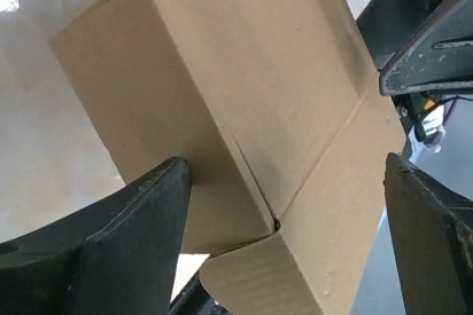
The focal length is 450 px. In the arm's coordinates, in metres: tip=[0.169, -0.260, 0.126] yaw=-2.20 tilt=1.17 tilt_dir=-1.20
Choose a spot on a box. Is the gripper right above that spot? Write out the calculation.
Box: at (226, 61)
Where the gripper would land: (266, 164)
Gap right in the picture ≈ -0.010 m
Gap up in the picture ≈ 0.036 m
Picture right, in the arm's axes = (cos(yaw), sin(yaw)) = (cos(-2.20), sin(-2.20)) = (-0.589, -0.808)
Picture up, in the arm's axes = (-sin(yaw), cos(yaw)) = (0.808, -0.589)
Move = gap right × picture right + gap up × picture up = -0.010 × (-0.589, -0.808) + 0.036 × (0.808, -0.589) = (0.035, -0.013) m
Target = tip + move = (0.169, -0.260) + (0.035, -0.013) = (0.204, -0.273) m
Distance to move = √(0.035² + (-0.013)²) = 0.037 m
Lined up (within 0.02 m)? 0.037 ≥ 0.02, so no
